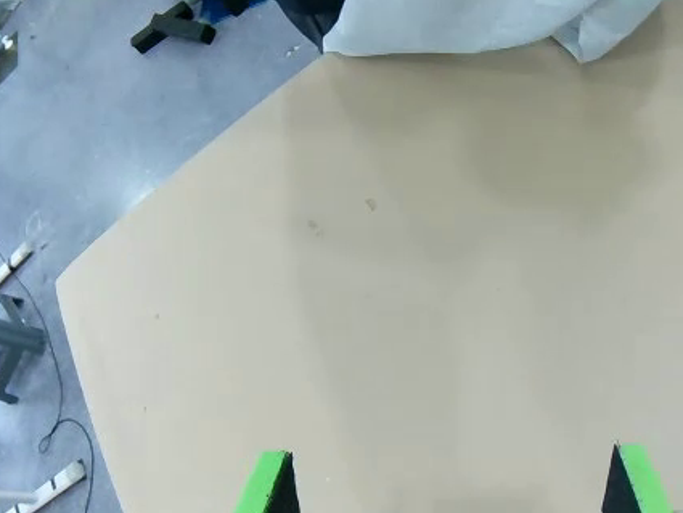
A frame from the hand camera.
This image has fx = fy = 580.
What's the additional depth of the point at <53, 296> compared with the point at <582, 219>? Give it in cm. Return JSON. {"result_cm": 152.7}
Straight-line distance, the point at <163, 137> to the point at <84, 333>? Give it in cm. Return JSON. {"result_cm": 147.7}
Ranking the point at <163, 137> and the point at <534, 388> by distance from the camera, which comes out farther? Return JSON. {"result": "point at <163, 137>"}
Which is farther out, the point at <84, 333> or the point at <598, 174>? Return JSON. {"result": "point at <84, 333>"}
Give the depth of the point at <436, 15> relative to the camera. Give it in cm. Return JSON. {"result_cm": 44.6}
How far apart are the point at <582, 219> and the point at <436, 15> in real space, point to point? Give it in cm. Return JSON. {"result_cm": 20.2}
